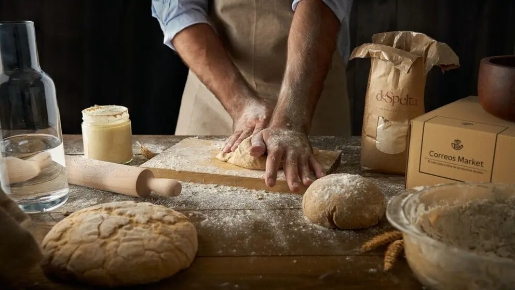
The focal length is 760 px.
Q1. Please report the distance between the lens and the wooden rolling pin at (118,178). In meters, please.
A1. 1.378 m

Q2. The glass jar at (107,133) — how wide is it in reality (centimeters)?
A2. 10.1 cm

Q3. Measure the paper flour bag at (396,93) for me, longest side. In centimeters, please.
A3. 27.2 cm

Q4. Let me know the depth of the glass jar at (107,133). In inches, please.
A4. 59.9 in

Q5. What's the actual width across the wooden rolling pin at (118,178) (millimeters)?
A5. 52 mm

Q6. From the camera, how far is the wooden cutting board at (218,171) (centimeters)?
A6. 146.1 cm

